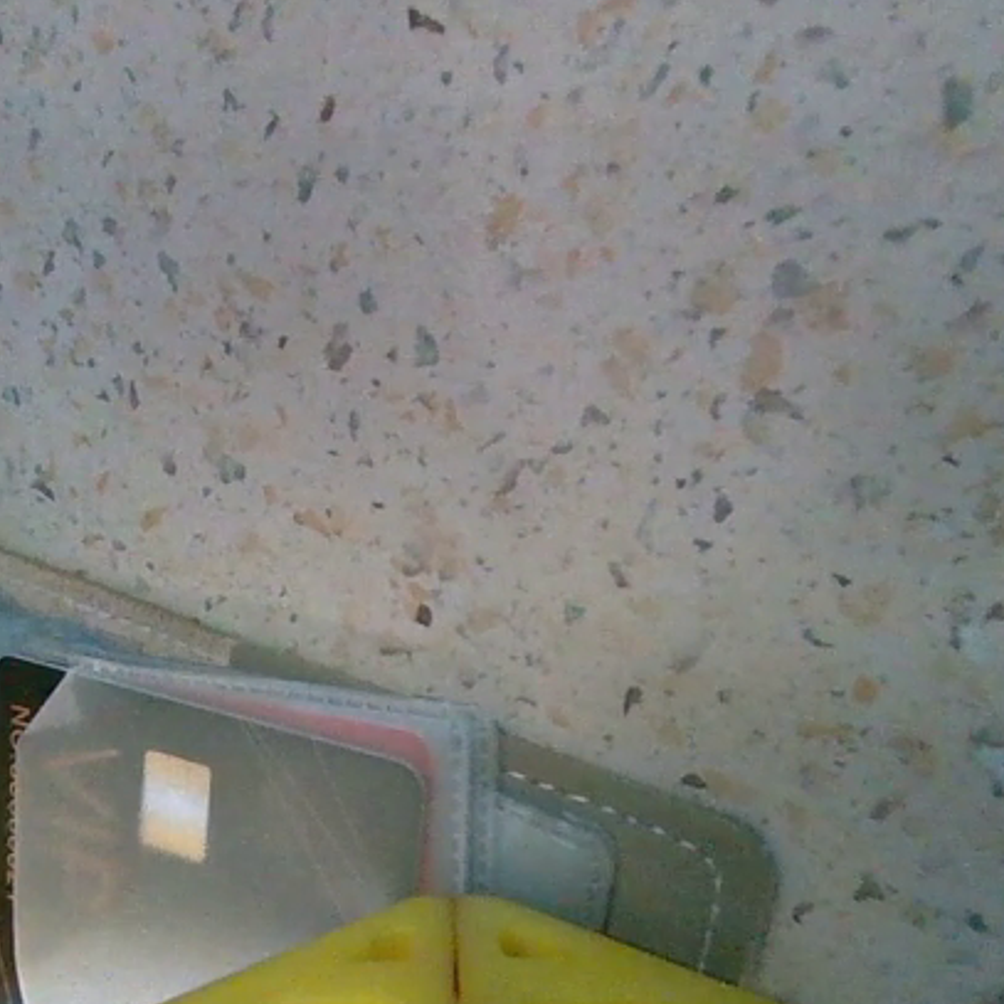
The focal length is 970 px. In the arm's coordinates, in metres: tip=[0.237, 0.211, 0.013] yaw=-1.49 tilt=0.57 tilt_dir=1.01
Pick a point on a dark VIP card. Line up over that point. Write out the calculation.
Dark VIP card: pixel (20, 687)
Going straight down, the gripper lands at: (479, 923)
Gap right in the picture ≈ -0.063 m
Gap up in the picture ≈ 0.019 m
Picture right, in the arm's axes = (cos(yaw), sin(yaw)) = (cos(-1.49), sin(-1.49)) = (0.081, -0.997)
Picture up, in the arm's axes = (-sin(yaw), cos(yaw)) = (0.997, 0.081)
Move = gap right × picture right + gap up × picture up = -0.063 × (0.081, -0.997) + 0.019 × (0.997, 0.081) = (0.014, 0.064) m
Goal = tip + move = (0.237, 0.211) + (0.014, 0.064) = (0.251, 0.275) m
Distance to move = √(0.014² + 0.064²) = 0.066 m
Lined up before moving (within 0.02 m)? 0.066 ≥ 0.02, so no
